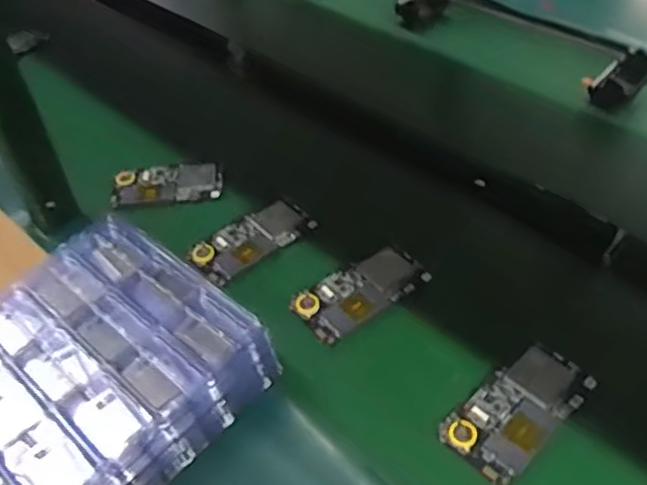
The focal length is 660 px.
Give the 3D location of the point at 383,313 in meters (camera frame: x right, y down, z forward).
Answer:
(0.052, 0.062, 0.571)

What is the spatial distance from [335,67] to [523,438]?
80.5 centimetres

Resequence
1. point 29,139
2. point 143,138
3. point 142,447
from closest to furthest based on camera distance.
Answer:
point 142,447
point 29,139
point 143,138

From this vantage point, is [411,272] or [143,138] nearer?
[411,272]

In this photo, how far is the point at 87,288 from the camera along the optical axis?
53.8 centimetres

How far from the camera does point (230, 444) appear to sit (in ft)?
1.62

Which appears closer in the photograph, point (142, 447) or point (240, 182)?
point (142, 447)

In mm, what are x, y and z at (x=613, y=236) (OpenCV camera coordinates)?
(269, -6, 611)

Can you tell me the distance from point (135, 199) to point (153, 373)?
290 millimetres

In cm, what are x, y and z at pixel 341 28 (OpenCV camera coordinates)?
(3.0, -36.3, 111.2)

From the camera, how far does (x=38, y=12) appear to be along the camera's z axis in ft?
3.39

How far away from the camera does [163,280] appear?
1.830ft

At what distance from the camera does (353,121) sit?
117.6cm

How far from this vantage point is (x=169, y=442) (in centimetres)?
45.8

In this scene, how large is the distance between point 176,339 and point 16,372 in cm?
12.2

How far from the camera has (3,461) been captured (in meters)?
0.44

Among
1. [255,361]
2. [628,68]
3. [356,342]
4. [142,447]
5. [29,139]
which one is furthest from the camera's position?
[628,68]

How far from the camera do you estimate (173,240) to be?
2.313 feet

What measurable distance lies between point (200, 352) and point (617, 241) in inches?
15.48

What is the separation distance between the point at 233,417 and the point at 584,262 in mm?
352

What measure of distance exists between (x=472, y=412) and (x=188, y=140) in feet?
2.04

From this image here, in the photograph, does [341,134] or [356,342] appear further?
[341,134]

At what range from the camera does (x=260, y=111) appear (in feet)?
3.41
